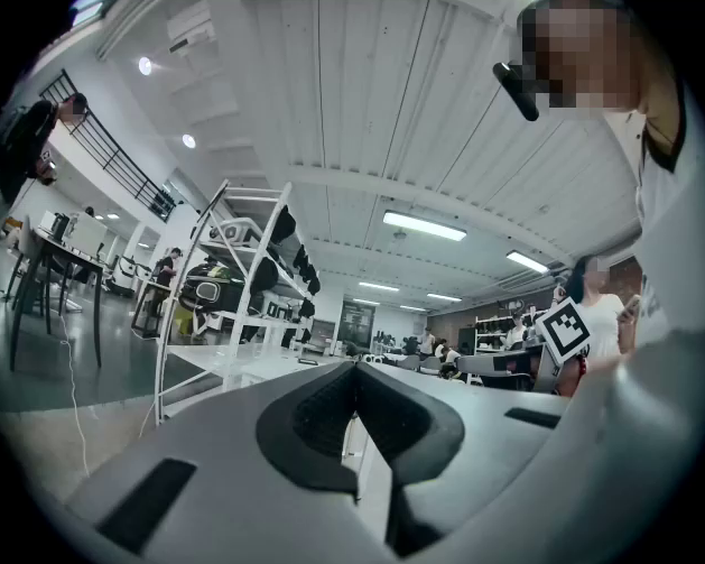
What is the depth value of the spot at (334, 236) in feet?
roughly 11.6 feet

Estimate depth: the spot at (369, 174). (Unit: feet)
roughly 6.3 feet

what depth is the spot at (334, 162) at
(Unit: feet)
roughly 5.9 feet

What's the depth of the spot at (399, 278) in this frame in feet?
roughly 16.6 feet

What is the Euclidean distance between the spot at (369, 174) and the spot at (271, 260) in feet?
roughly 5.5 feet

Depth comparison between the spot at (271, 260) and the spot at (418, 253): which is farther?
the spot at (418, 253)

